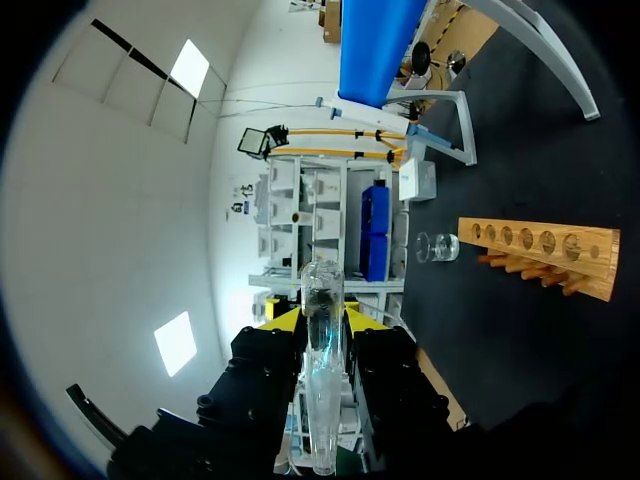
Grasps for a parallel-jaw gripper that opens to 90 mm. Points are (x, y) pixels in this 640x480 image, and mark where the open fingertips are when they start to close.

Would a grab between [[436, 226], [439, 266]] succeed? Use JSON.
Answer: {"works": true}

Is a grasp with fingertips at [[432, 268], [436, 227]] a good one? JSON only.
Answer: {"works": true}

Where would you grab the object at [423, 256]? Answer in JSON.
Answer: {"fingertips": [[433, 228], [433, 267]]}

